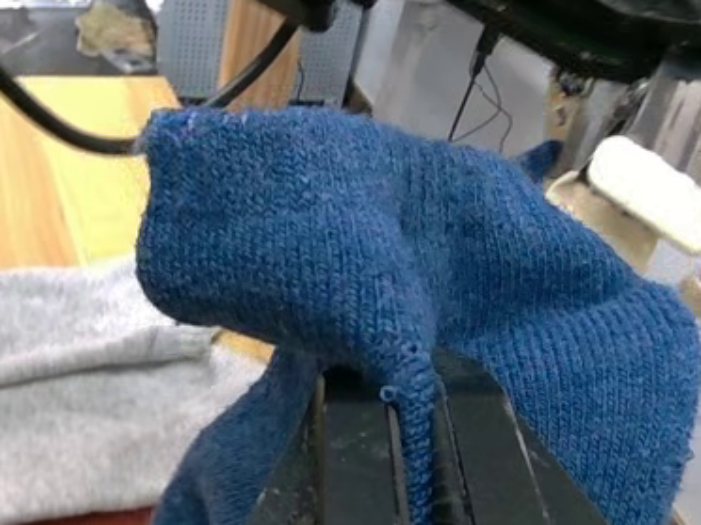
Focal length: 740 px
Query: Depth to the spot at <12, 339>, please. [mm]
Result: 324
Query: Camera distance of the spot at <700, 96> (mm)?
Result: 130
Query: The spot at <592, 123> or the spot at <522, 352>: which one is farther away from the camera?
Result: spot at <592, 123>
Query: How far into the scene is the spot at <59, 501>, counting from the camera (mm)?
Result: 265
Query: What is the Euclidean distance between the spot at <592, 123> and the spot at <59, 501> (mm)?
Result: 230
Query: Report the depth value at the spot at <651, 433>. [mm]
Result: 102
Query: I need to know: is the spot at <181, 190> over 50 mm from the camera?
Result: yes
